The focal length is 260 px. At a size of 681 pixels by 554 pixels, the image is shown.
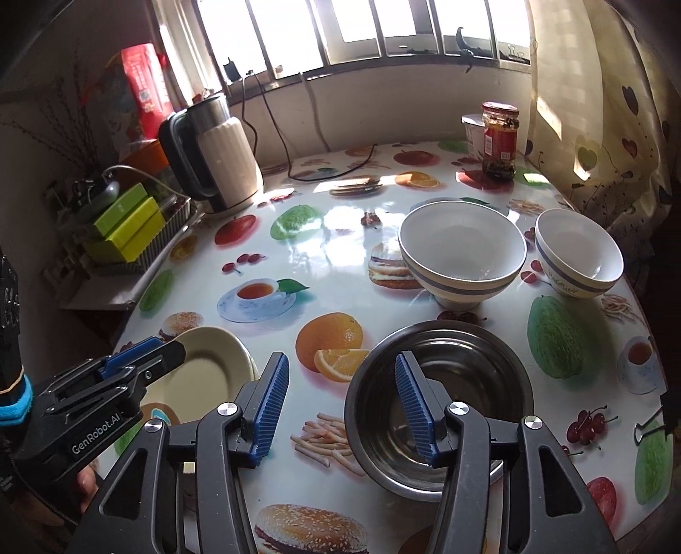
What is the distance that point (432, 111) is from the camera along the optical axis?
1.623ft

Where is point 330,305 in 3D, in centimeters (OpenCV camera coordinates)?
(-0.9, 1.6, 27.1)

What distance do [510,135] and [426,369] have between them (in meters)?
0.388

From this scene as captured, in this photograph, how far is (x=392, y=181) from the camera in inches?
16.55

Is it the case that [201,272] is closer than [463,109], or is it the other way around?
[201,272]

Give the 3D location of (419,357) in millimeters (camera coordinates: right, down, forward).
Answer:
(61, 51, 189)

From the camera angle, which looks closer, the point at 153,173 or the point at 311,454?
the point at 311,454

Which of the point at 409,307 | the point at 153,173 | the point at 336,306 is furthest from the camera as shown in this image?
the point at 153,173

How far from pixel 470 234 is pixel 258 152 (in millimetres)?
620

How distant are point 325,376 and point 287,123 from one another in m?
0.629

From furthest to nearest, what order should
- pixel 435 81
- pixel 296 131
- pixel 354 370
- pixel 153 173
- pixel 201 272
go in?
pixel 296 131 > pixel 153 173 > pixel 435 81 > pixel 201 272 > pixel 354 370

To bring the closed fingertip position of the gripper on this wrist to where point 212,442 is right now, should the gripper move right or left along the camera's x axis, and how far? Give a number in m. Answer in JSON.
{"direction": "left", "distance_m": 0.037}

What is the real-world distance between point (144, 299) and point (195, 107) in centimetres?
34.9

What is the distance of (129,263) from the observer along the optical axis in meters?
0.416

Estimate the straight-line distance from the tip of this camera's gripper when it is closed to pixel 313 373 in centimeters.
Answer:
10.5

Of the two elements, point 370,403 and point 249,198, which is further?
point 249,198

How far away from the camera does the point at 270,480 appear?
164 millimetres

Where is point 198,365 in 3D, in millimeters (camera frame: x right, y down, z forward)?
(-139, 75, 224)

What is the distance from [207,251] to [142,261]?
0.583 ft

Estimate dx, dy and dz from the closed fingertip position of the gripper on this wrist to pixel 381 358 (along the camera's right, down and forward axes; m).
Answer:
(0.028, 0.012, 0.051)

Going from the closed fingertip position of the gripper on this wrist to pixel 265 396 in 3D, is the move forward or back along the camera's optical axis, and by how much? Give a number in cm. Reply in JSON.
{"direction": "back", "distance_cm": 4.5}

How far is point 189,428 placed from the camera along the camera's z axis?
0.214 ft

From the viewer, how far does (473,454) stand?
49mm

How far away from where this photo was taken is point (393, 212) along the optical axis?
1.168 feet

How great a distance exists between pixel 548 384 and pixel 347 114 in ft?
2.159

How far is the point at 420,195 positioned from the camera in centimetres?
37.4

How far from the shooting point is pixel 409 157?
1.592ft
